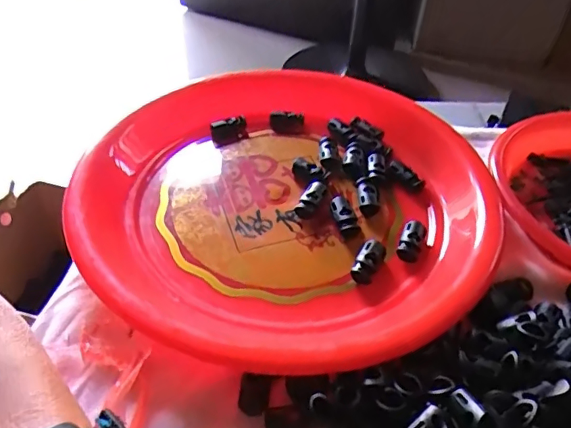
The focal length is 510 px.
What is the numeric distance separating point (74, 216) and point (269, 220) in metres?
0.114

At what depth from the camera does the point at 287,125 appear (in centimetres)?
39.3

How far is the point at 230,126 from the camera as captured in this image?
38.5 centimetres

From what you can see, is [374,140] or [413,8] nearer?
[374,140]

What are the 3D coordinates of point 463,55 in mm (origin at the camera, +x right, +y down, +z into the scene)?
(511, -454, 1448)

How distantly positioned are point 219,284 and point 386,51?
1.208m

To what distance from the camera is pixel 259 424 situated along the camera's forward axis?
0.233m

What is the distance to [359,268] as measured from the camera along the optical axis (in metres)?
0.291

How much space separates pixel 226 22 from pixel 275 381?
1.433m

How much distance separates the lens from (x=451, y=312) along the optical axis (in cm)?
25.6

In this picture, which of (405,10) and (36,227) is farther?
(405,10)

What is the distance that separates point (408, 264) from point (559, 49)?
137.3 cm

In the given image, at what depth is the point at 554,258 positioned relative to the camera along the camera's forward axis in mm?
305

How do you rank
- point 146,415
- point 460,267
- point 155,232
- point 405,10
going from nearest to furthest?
1. point 146,415
2. point 460,267
3. point 155,232
4. point 405,10

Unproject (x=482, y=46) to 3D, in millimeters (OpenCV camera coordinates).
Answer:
(554, -471, 1418)

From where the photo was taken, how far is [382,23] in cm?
125.9

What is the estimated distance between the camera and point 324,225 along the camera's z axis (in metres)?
0.314

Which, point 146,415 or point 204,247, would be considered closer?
point 146,415

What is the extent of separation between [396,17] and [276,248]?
3.870ft

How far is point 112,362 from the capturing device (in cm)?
24.8

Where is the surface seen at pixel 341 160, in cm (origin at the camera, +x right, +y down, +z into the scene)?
(4.0, -3.8, 35.8)

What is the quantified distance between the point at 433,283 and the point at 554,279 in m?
0.076

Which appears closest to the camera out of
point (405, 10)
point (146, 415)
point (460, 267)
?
point (146, 415)
